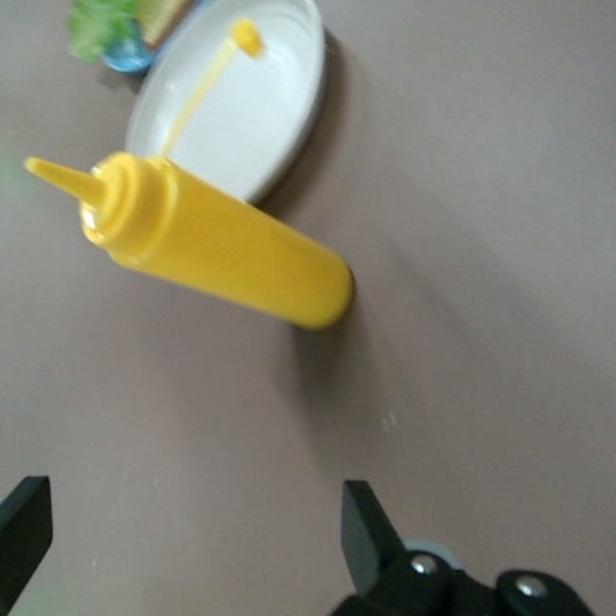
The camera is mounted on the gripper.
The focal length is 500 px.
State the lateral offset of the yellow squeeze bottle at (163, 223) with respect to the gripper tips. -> Left: 1.5 cm
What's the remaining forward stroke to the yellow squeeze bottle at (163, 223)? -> ~3.4 cm
